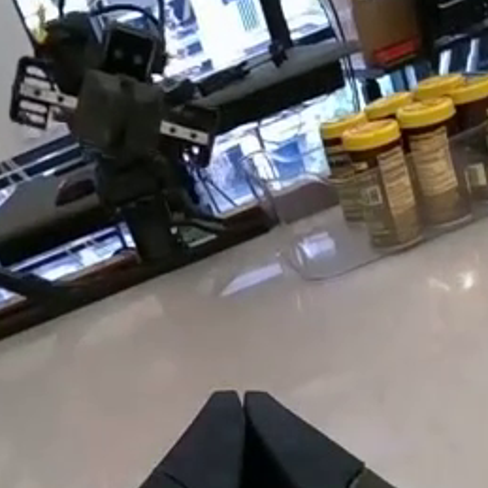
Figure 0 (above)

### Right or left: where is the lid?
right

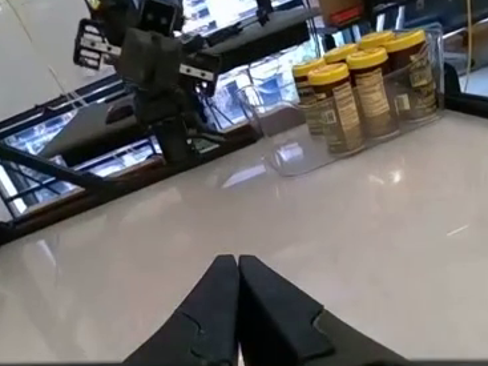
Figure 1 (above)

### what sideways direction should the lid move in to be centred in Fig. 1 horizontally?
left

